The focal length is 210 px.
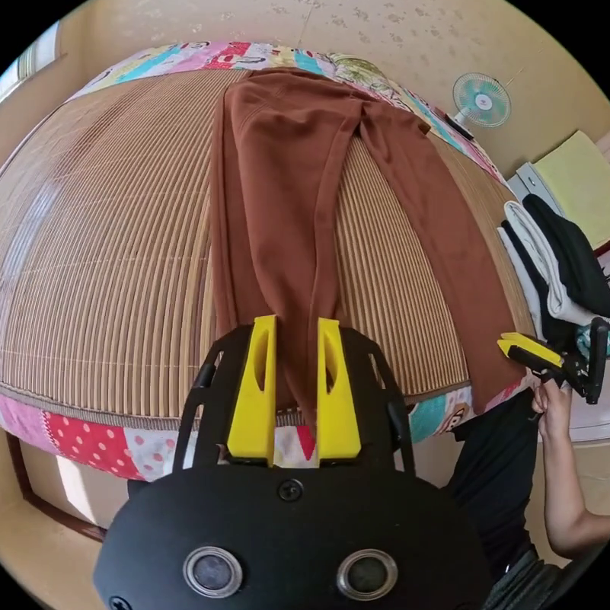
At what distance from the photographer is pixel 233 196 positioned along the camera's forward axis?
215 mm

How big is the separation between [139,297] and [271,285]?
0.123 metres

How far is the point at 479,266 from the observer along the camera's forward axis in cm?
34.9

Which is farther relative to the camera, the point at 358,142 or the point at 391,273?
the point at 358,142

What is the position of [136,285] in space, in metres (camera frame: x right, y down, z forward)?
(-0.154, -0.021, 0.162)

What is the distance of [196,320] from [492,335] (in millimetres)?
447

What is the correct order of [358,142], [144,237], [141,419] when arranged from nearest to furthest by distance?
[141,419], [144,237], [358,142]

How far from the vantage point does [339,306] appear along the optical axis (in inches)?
8.36

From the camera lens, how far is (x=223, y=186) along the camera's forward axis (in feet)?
0.702

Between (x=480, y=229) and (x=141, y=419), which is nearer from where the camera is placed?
(x=141, y=419)

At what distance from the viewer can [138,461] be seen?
0.401 ft

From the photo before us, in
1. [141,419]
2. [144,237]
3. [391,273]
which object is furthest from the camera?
[391,273]

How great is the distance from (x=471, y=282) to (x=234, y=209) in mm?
393

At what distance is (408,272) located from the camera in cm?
26.7

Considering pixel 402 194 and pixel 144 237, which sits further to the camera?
pixel 402 194

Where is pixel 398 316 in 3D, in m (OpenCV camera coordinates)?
(0.108, 0.012, 0.235)

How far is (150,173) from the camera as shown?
206mm

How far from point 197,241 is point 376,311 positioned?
0.199 meters

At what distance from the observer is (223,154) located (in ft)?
0.763

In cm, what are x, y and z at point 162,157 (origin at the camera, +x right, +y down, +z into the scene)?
(-19.4, -20.9, 22.0)

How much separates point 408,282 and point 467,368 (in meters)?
0.157

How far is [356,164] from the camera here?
12.57 inches

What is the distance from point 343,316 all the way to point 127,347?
201 millimetres
